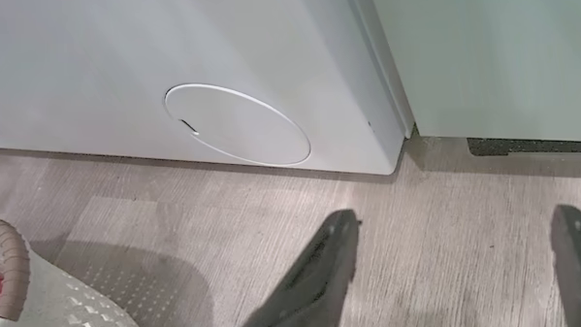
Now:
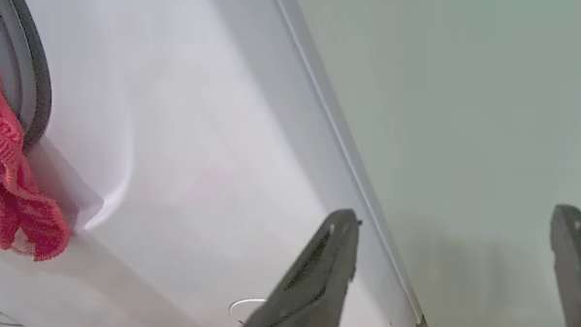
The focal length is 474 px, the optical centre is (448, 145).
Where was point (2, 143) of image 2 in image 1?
out of view
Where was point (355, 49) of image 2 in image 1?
out of view
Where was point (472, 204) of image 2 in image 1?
out of view
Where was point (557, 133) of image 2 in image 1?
out of view
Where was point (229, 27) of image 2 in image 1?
out of view
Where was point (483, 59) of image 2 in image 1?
out of view
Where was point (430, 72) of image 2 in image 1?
out of view
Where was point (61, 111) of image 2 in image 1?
out of view
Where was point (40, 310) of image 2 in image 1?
out of view
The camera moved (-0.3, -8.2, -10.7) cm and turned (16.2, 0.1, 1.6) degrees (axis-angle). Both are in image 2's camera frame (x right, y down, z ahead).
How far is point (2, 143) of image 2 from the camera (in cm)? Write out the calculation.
In image 1: out of view, so can't triangulate
Depth by eye: about 31.7 cm
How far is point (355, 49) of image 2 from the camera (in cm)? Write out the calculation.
In image 1: out of view, so can't triangulate
Depth by eye: about 23.7 cm
